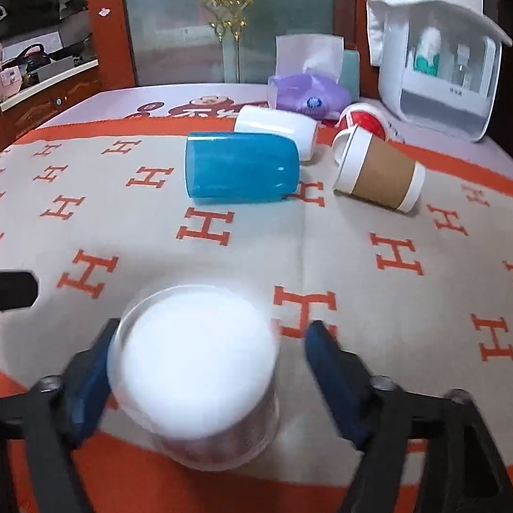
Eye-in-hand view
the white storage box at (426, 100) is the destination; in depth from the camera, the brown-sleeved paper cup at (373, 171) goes farther
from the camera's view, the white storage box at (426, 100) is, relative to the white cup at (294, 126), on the right.
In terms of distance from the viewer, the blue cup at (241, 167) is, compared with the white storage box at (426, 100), closer.
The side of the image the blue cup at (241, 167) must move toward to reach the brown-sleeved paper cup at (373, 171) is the right.
